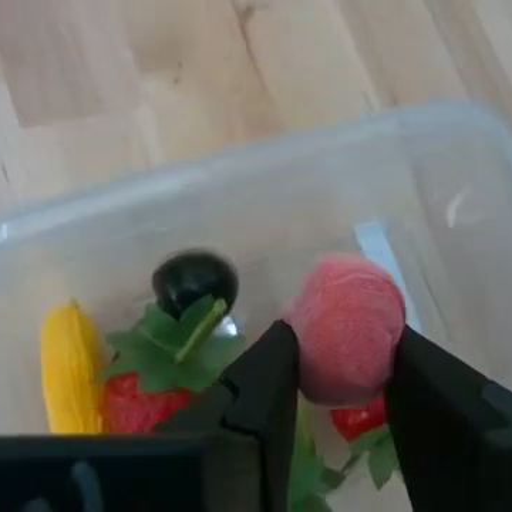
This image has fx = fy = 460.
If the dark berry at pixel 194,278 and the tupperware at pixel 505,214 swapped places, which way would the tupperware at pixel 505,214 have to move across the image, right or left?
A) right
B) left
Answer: B
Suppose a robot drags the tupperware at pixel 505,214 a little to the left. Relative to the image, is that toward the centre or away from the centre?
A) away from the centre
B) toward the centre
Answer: B
